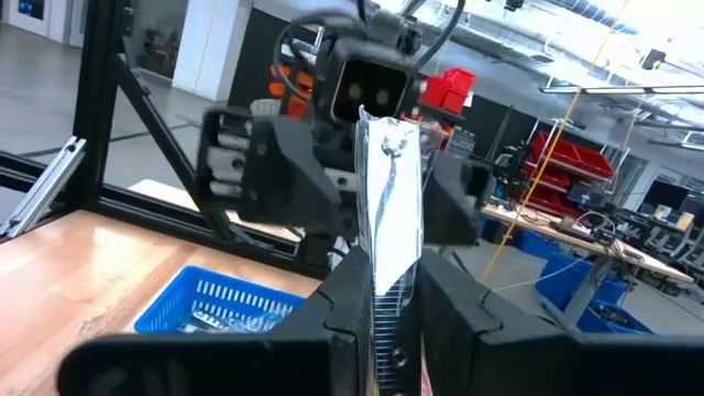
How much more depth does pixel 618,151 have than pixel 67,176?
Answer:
About 4.19 m.
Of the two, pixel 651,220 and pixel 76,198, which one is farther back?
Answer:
Pixel 651,220.
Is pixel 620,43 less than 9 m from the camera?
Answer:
Yes.
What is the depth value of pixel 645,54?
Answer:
About 4.06 m.
